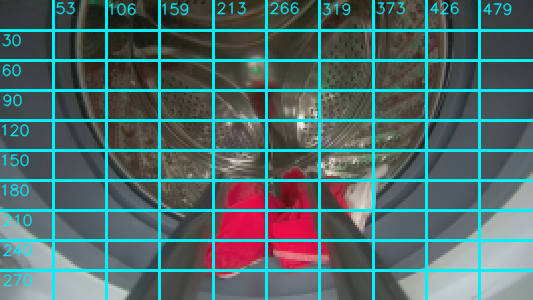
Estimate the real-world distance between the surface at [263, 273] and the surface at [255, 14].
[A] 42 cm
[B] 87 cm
[A] 42 cm
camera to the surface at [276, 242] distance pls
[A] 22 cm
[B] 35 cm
[A] 22 cm
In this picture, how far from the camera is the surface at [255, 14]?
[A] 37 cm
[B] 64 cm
[A] 37 cm
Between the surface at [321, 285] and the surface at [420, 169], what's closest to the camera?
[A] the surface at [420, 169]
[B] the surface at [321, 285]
[A] the surface at [420, 169]
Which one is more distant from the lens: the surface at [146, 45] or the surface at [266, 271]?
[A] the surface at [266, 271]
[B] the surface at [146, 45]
[B] the surface at [146, 45]
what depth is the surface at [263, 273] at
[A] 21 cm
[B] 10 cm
[A] 21 cm
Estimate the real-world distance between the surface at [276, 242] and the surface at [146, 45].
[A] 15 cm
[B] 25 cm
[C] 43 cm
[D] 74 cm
[C] 43 cm
